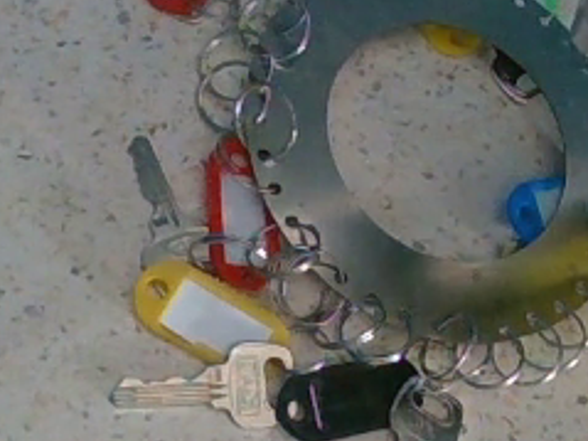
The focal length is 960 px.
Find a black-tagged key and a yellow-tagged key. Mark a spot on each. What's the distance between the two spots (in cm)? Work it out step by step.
Black-tagged key: pixel (345, 400), depth ≈ 28.6 cm
Yellow-tagged key: pixel (190, 309), depth ≈ 27.8 cm
Gap across the image ≈ 5.2 cm
Depth gap = 28.6 - 27.8 = 0.8 cm
Total distance = √(gap across the image² + depth gap²) = √(5.2² + 0.8²) = 5.3 cm
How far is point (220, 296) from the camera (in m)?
0.281
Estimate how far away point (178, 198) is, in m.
0.290
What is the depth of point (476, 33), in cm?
33.1
